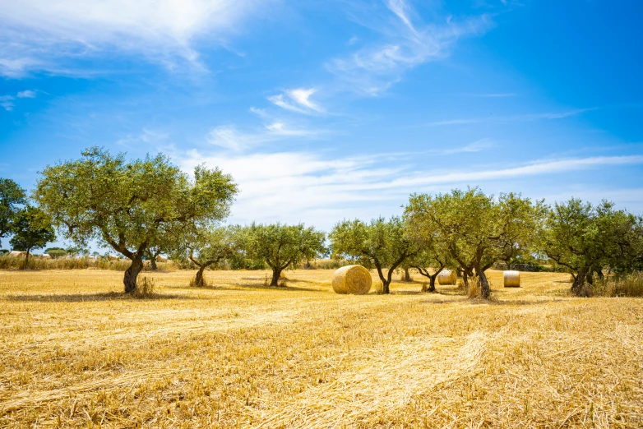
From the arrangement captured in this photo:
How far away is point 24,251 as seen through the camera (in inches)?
2425

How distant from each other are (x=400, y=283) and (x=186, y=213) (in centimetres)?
3045

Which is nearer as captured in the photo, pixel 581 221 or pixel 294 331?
pixel 294 331

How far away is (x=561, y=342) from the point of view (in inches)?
351

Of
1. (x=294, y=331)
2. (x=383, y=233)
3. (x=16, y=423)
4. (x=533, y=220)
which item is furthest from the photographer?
(x=383, y=233)

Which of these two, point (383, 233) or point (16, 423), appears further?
point (383, 233)

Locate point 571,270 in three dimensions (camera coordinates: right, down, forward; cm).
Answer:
(1767, 398, 2670)

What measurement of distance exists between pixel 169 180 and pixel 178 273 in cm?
3697

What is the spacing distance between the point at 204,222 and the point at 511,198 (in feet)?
59.1

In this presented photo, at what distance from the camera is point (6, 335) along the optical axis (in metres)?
9.27

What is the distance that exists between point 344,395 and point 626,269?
83.4 ft

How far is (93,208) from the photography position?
66.7 ft

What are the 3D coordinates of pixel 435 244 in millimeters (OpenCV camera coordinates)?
(6951, 1832, 23094)

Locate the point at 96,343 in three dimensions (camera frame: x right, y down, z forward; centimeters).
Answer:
(-513, 295, 862)

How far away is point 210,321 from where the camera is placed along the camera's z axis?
39.6ft

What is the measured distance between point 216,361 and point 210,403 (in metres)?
2.12

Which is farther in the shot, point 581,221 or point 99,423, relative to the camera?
point 581,221

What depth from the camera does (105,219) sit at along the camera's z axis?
67.9 ft

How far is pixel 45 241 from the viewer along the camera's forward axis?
52219mm

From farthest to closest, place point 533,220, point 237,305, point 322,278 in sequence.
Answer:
point 322,278 → point 533,220 → point 237,305

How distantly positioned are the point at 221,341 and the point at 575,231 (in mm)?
24288

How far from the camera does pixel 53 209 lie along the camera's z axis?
19562 mm

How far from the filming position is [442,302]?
18922mm
